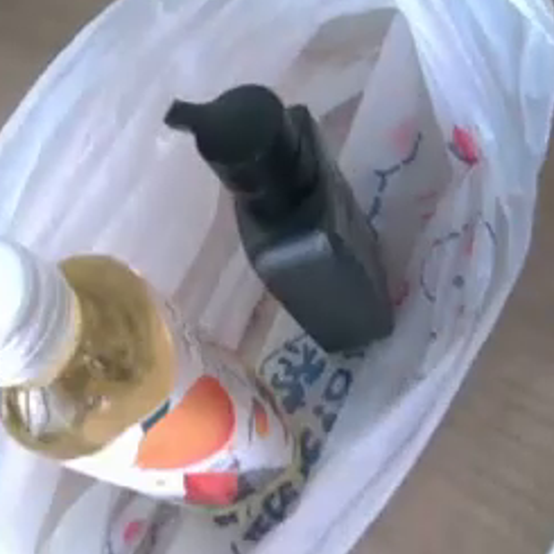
[request] Taking the top-left corner as the origin, which would have the maximum y pixel coordinate, the pump bottle located at column 286, row 218 or the drink bottle located at column 107, row 387?
[reply] the drink bottle
[request] If the pump bottle located at column 286, row 218 and the drink bottle located at column 107, row 387 exchange spots in this image, where does the drink bottle located at column 107, row 387 sit relative to the pump bottle located at column 286, row 218, left or right?
[reply] right
[request] To tow the drink bottle located at column 107, row 387 over to the pump bottle located at column 286, row 218, which way should the robot drag it, right or left?
[reply] right
